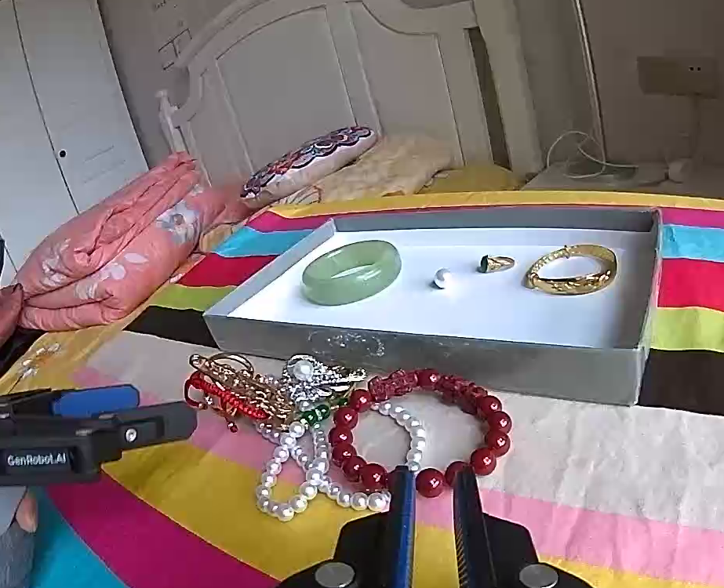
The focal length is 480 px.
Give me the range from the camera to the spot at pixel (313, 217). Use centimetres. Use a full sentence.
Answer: Relative to the camera, the spot at pixel (313, 217) sits at a depth of 61.7 cm.
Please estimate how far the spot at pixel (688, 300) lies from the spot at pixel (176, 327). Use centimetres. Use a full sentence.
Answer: Measured in 3D, the distance from the spot at pixel (688, 300) to the spot at pixel (176, 327) is 42.1 cm.
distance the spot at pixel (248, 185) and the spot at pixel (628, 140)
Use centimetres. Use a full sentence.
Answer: The spot at pixel (248, 185) and the spot at pixel (628, 140) are 92.8 cm apart.
